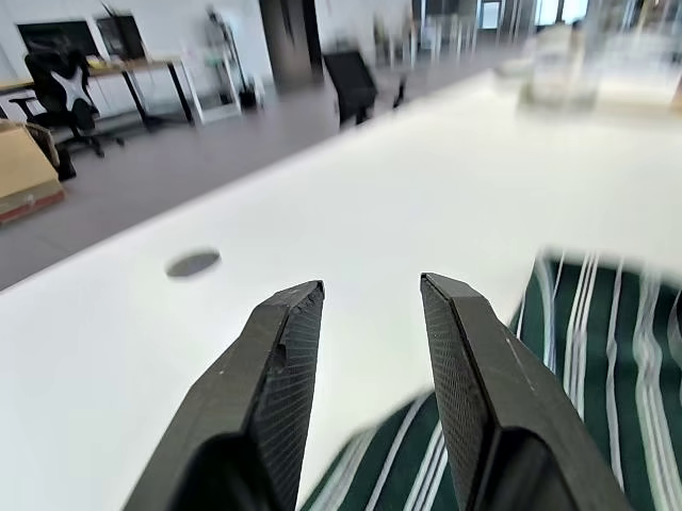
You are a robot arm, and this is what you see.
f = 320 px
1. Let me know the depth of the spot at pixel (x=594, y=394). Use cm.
19
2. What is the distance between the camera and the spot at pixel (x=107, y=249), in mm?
393
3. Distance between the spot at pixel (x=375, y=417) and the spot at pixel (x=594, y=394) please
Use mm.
132
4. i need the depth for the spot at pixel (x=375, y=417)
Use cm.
19
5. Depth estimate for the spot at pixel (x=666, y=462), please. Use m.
0.16
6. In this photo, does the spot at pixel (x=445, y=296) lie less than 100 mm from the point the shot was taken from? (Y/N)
Y
